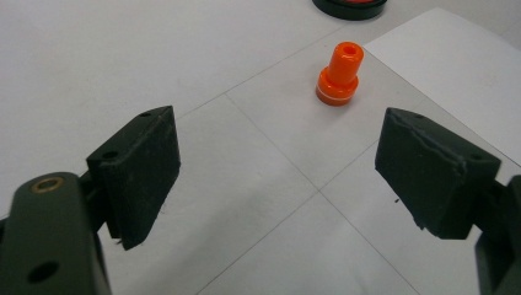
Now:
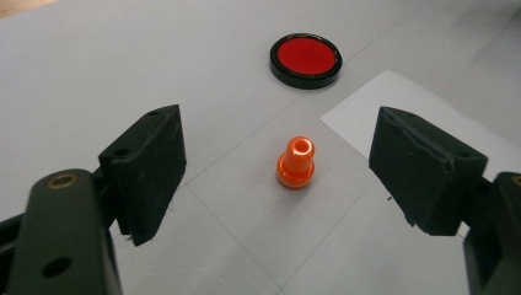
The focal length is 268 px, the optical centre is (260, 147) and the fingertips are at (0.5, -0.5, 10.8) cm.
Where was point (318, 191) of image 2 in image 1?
[359, 110]
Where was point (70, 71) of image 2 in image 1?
out of view
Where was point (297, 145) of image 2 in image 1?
[344, 49]
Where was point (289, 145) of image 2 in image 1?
[335, 51]
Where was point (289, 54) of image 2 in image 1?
out of view
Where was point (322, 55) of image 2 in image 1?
out of view
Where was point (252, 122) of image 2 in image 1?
[291, 44]
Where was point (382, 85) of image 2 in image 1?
[432, 21]
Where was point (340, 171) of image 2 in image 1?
[384, 94]
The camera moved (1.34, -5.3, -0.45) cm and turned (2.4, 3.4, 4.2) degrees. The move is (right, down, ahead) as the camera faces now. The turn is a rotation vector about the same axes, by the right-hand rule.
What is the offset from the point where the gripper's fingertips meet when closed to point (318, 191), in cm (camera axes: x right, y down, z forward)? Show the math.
In image 1: (359, 110)
Lens distortion: small
Corrected for the turn = (359, 110) rotated by (-2.4, -3.4, -4.2) degrees = (338, 116)
Shift in y = 116 - 191 = -75 px
Pixels from centre = 116 - 147 = -31 px
Depth = (focal length * move down - pixels from centre * move ahead) / shift = (268 * (-5.3) - (-31) * (-0.45)) / (-75) = (-1420.4 - 13.95) / (-75) = -1434.35 / (-75) = 19.1 cm
Right of the camera = (x - centre x) * depth / focal length = (318 - 260) * 19.1 / 268 = 4.1 cm
Down from the camera = (y - centre y) * depth / focal length = (191 - 147) * 19.1 / 268 = 3.1 cm
From the fingertips = (right, down, depth) - fingertips = (4.1, 3.1, 19.1) - (0.5, -0.5, 10.8) = (3.6, 3.6, 8.3) cm
Would the fingertips close on that exact spot? no
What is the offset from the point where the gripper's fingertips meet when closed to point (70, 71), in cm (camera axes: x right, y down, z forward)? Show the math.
In image 1: out of view, so can't triangulate
Depth: about 24.3 cm
Right of the camera: about -17.5 cm
Down from the camera: about -7.0 cm
From the fingertips = (right, down, depth) - fingertips = (-17.5, -7.0, 24.3) - (0.5, -0.5, 10.8) = (-18.0, -6.5, 13.5) cm
Would the fingertips close on that exact spot? no
